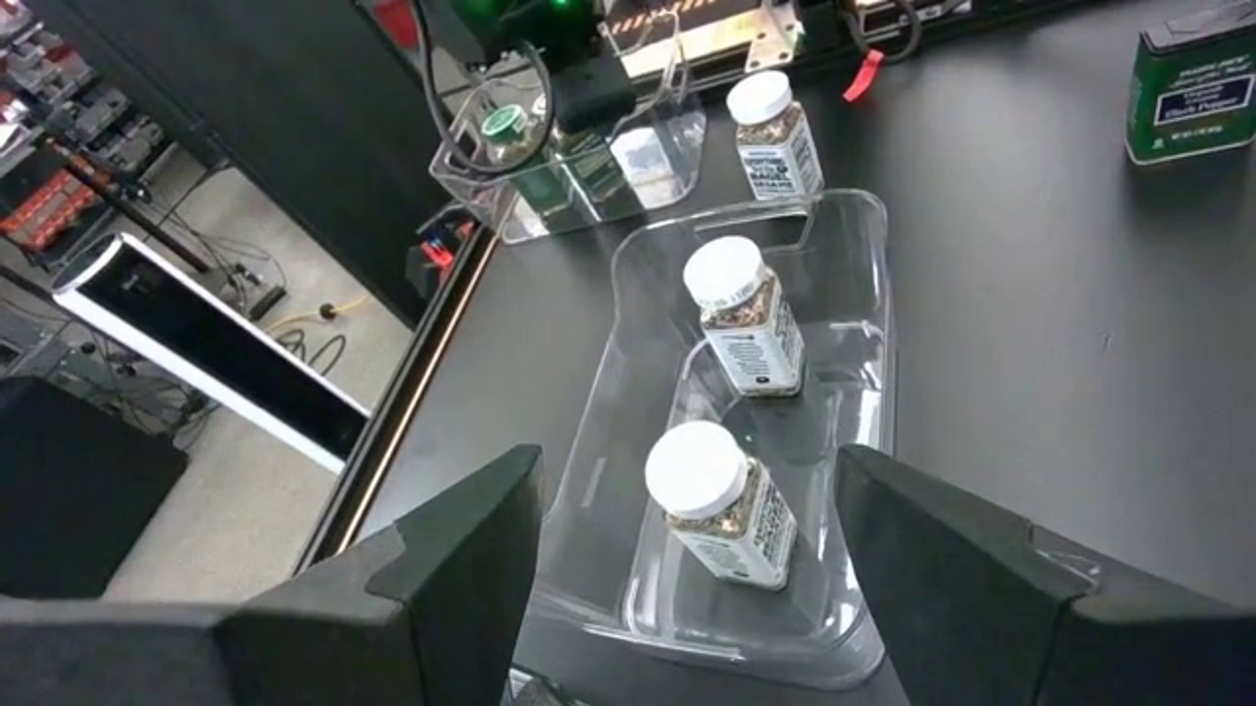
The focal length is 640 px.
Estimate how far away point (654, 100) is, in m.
0.533
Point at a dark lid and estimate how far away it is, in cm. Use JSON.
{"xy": [1162, 40], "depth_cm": 35.0}
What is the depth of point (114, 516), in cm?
215.6
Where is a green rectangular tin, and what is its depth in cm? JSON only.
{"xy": [1192, 91], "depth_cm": 36.1}
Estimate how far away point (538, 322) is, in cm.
58.3
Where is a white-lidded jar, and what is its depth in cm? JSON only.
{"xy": [713, 489], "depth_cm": 27.8}
